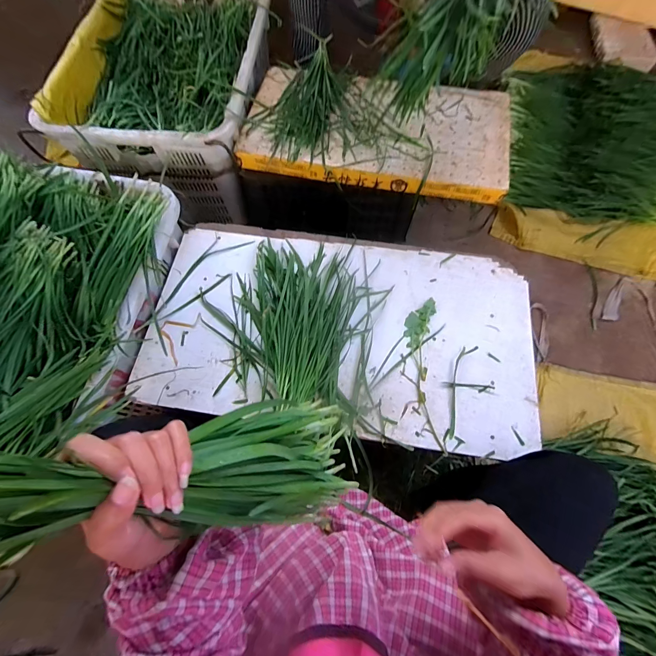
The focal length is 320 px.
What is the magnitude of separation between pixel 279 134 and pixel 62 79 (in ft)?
1.789

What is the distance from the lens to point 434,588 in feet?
1.244

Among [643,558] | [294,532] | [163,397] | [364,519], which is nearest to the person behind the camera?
[294,532]

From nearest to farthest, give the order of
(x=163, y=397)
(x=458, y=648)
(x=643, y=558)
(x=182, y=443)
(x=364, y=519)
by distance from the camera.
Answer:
(x=182, y=443) < (x=458, y=648) < (x=364, y=519) < (x=163, y=397) < (x=643, y=558)

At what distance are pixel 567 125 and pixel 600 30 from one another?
60.2cm

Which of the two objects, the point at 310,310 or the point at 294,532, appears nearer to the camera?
the point at 294,532

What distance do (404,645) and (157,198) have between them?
731 mm

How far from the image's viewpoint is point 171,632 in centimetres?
24.4

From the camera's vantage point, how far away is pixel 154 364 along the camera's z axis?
57.5 centimetres

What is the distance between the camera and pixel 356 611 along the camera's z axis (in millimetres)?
331

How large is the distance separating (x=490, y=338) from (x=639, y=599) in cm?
55.0

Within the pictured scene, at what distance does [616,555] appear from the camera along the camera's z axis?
614 mm

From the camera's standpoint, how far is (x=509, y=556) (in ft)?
0.824

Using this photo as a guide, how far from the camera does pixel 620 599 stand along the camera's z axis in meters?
0.598

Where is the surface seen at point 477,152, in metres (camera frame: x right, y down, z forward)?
(0.340, -0.398, 0.736)

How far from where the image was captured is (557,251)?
960 millimetres

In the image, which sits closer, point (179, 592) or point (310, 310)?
point (179, 592)

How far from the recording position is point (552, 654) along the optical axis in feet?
0.848

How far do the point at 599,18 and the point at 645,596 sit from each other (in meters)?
1.884

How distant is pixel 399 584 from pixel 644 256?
1107 mm

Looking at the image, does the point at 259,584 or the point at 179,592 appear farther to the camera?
the point at 259,584

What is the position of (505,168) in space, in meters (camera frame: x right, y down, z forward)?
(0.390, -0.350, 0.712)

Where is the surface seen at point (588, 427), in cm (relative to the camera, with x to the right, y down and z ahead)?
(61.7, 23.6, 76.8)
